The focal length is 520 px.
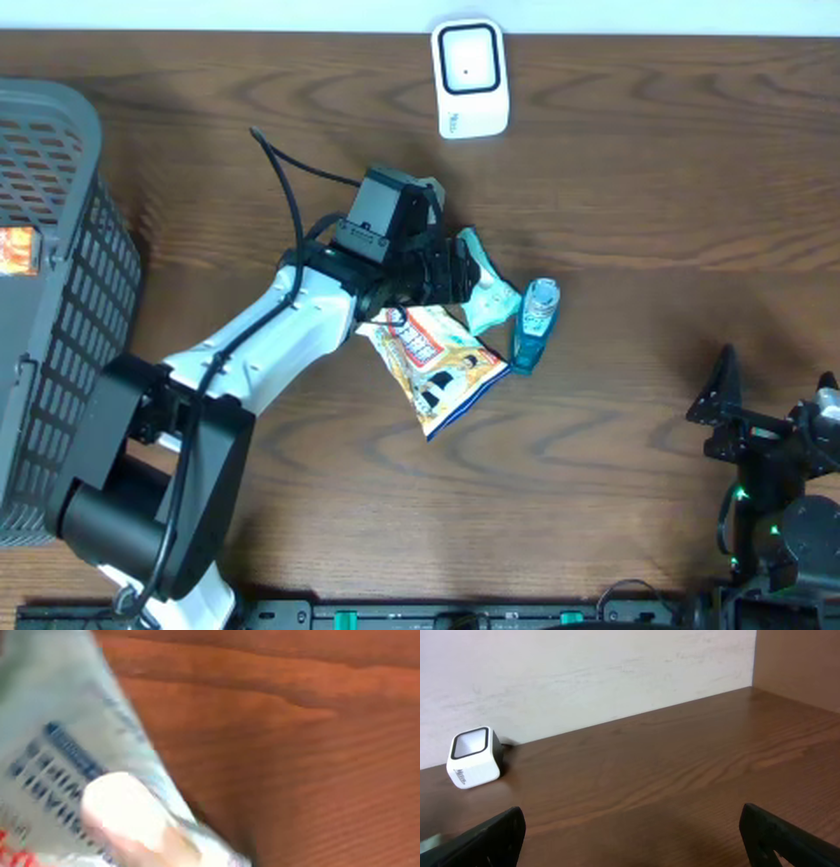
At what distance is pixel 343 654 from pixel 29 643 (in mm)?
156

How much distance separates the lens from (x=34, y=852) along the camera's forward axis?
0.130m

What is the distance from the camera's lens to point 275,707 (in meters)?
0.224

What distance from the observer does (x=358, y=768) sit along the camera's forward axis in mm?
260

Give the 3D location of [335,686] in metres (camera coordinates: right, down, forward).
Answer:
(0.054, -0.027, 0.250)

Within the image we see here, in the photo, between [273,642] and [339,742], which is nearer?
[273,642]

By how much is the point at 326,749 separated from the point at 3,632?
0.497 ft

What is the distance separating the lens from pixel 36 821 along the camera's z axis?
0.130m

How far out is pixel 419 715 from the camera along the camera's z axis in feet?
0.964

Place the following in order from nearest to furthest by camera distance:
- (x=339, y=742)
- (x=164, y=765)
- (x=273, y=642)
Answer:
(x=164, y=765), (x=273, y=642), (x=339, y=742)

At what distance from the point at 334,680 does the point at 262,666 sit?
4.5 centimetres

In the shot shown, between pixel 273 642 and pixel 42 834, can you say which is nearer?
pixel 42 834

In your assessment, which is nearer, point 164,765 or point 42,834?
point 42,834

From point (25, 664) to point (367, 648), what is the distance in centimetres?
17.7

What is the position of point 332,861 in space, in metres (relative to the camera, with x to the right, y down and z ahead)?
(0.054, 0.051, 0.247)

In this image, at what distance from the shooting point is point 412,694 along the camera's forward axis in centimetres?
29.0

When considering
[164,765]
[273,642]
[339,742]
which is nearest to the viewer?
[164,765]

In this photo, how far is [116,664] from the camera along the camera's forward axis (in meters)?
0.175

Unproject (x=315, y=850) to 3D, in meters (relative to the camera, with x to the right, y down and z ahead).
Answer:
(0.044, 0.045, 0.239)

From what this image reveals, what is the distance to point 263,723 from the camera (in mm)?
220

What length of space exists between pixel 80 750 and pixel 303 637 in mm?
131

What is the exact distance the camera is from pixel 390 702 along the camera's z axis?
27.7cm

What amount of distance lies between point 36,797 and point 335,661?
16.4 cm
